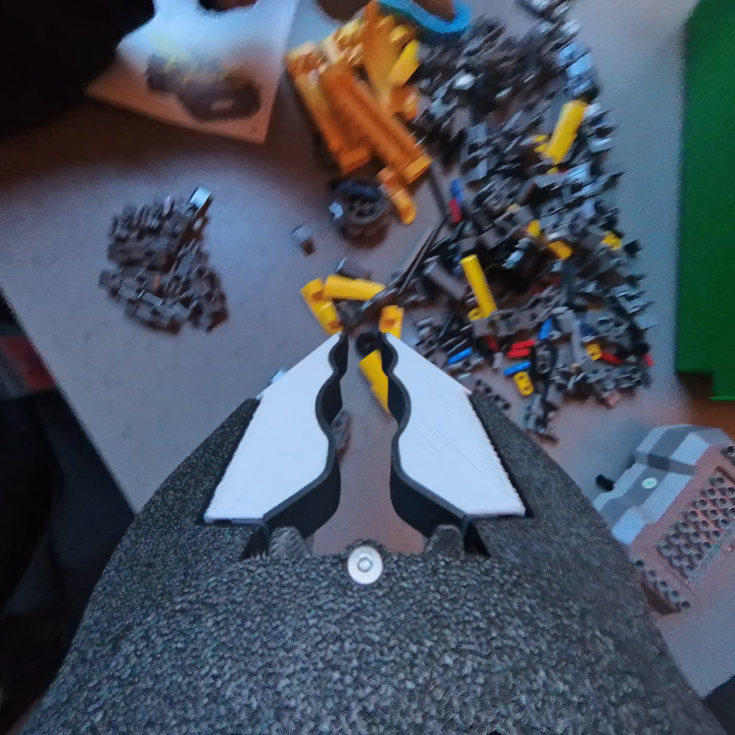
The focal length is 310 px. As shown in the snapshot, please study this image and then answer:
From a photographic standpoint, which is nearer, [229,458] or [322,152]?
[229,458]

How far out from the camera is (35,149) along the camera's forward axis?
0.210 meters

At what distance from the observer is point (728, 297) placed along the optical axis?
182 mm

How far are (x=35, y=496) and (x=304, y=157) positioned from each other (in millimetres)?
341

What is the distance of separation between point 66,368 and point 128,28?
21.5cm

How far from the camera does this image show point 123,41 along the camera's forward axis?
211 millimetres

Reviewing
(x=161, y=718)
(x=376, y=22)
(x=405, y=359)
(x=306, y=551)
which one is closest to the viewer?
(x=161, y=718)

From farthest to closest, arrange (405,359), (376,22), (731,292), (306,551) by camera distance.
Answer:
(376,22) > (731,292) > (405,359) > (306,551)

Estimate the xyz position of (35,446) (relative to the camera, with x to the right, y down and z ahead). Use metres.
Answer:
(-0.281, 0.067, 0.261)

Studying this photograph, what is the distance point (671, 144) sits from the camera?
221mm

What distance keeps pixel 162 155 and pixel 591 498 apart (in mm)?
373

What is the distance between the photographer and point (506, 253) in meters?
0.196

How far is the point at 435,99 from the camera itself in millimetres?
219

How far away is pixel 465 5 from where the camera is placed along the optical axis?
8.17 inches

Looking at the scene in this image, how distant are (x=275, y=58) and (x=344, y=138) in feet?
0.258

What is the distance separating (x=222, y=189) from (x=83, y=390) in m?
0.163

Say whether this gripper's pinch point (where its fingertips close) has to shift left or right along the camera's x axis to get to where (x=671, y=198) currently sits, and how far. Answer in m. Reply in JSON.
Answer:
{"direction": "right", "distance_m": 0.217}

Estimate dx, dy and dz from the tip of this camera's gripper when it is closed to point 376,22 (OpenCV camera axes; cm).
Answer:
(0.7, -21.8, 5.5)

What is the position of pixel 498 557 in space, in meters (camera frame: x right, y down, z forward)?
(0.024, 0.035, 0.056)

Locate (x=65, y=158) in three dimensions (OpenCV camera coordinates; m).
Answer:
(-0.206, -0.142, 0.210)

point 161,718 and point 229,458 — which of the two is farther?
point 229,458

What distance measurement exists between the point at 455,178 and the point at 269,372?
18.7 centimetres

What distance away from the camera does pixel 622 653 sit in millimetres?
45

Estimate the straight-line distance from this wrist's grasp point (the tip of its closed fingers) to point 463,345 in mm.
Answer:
84

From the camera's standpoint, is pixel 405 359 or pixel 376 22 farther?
pixel 376 22

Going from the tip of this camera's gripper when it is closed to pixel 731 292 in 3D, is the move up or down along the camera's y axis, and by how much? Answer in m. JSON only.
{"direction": "up", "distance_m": 0.030}

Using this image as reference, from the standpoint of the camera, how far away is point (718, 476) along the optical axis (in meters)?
0.170
